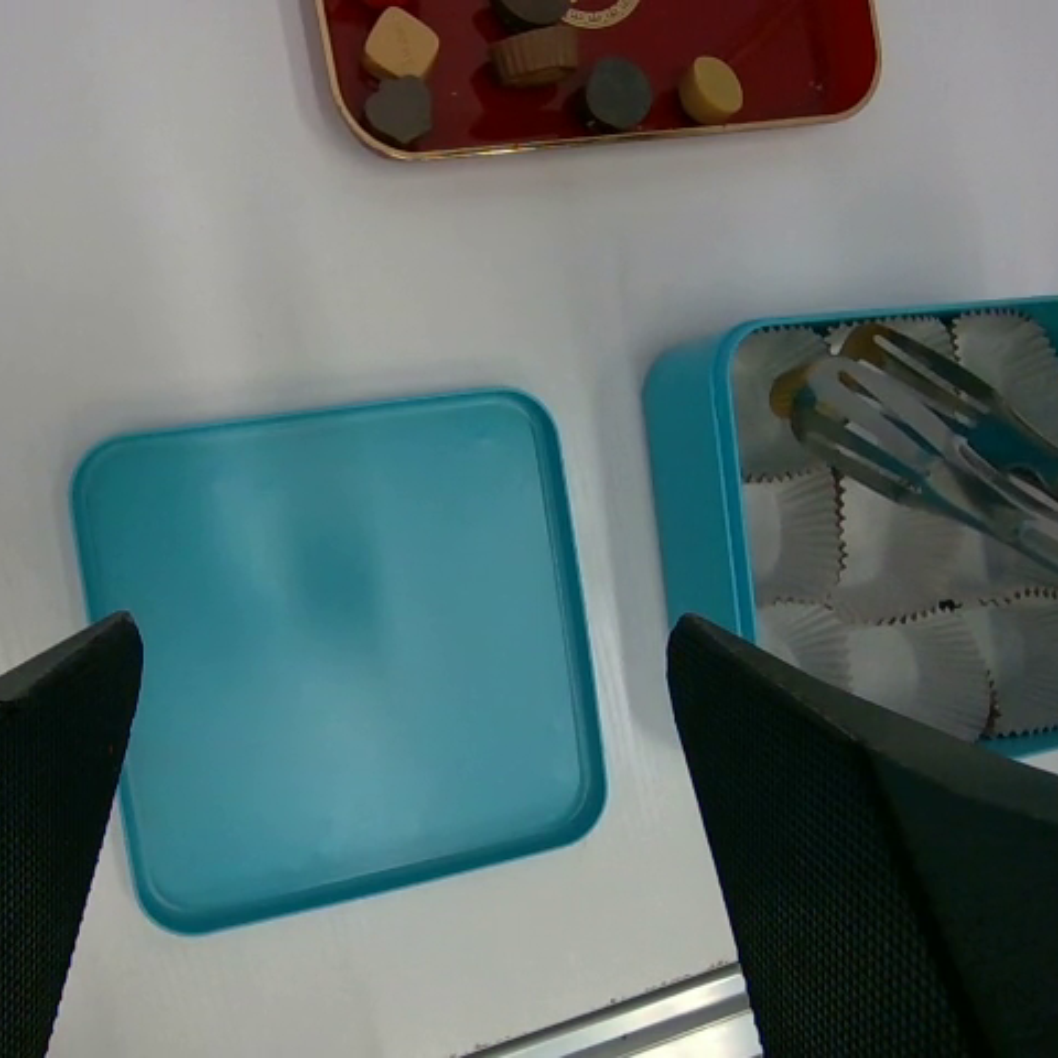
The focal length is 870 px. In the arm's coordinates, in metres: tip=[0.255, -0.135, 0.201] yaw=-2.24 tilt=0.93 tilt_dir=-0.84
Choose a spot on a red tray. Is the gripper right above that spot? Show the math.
Red tray: pixel (805, 56)
Spot straight below the gripper: (301, 599)
Error right in the image ≈ 0.218 m
Error up in the image ≈ 0.236 m
Image right, in the arm's axes = (cos(yaw), sin(yaw)) = (cos(-2.24), sin(-2.24)) = (-0.620, -0.784)
Image up, in the arm's axes = (-sin(yaw), cos(yaw)) = (0.784, -0.620)
Move = error right * image right + error up * image up = 0.218 * (-0.620, -0.784) + 0.236 * (0.784, -0.620) = (0.050, -0.317) m
Target = tip + move = (0.255, -0.135) + (0.050, -0.317) = (0.305, -0.452) m
Length of the move = sqrt(0.050^2 + (-0.317)^2) = 0.321 m
Lined up (within 0.02 m)? 0.321 >= 0.02, so no
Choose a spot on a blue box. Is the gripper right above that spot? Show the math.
Blue box: pixel (688, 397)
Spot straight below the gripper: (301, 599)
Error right in the image ≈ 0.143 m
Error up in the image ≈ 0.077 m
Image right, in the arm's axes = (cos(yaw), sin(yaw)) = (cos(-2.24), sin(-2.24)) = (-0.620, -0.784)
Image up, in the arm's axes = (-sin(yaw), cos(yaw)) = (0.784, -0.620)
Move = error right * image right + error up * image up = 0.143 * (-0.620, -0.784) + 0.077 * (0.784, -0.620) = (-0.028, -0.160) m
Target = tip + move = (0.255, -0.135) + (-0.028, -0.160) = (0.227, -0.295) m
Length of the move = sqrt((-0.028)^2 + (-0.160)^2) = 0.162 m
Lined up (within 0.02 m)? 0.162 >= 0.02, so no
